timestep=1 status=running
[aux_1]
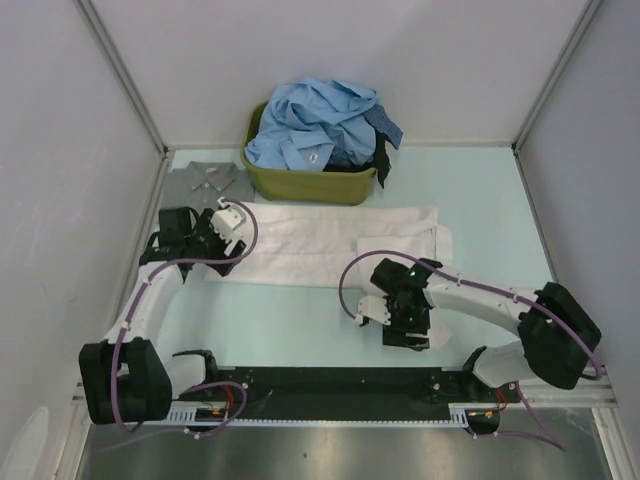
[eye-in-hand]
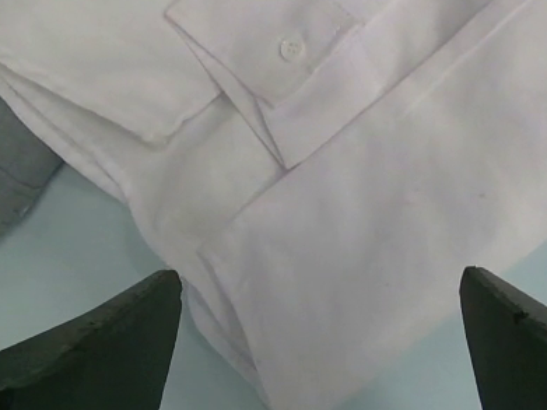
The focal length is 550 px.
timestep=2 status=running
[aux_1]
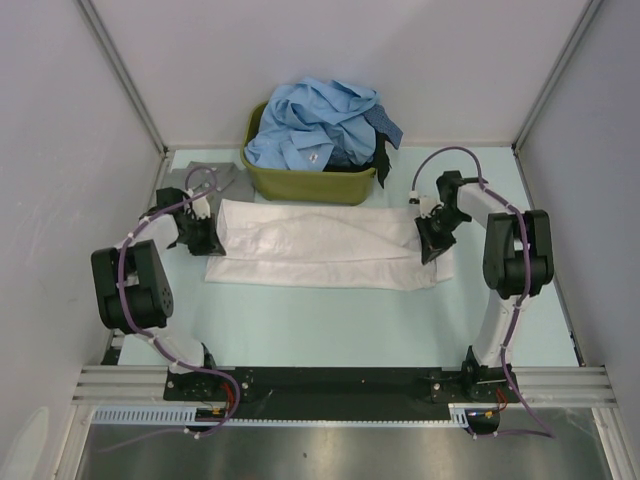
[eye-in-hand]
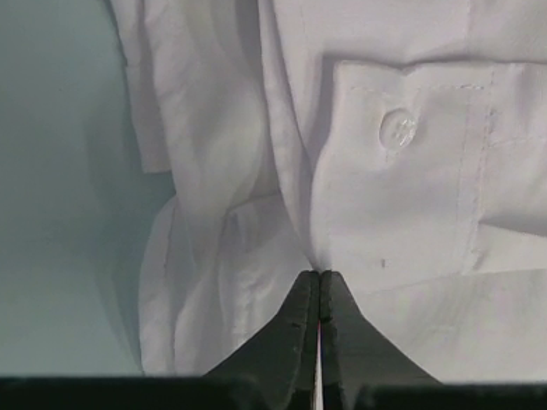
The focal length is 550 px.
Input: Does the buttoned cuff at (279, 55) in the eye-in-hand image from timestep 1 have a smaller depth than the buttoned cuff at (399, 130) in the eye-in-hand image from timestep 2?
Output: No.
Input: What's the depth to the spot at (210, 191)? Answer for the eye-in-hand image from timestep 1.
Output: 26.0 centimetres.
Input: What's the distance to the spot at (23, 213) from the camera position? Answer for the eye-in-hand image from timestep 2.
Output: 13.5 centimetres.
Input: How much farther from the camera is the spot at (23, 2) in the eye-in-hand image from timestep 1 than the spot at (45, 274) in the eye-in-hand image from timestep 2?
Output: 10.2 centimetres.
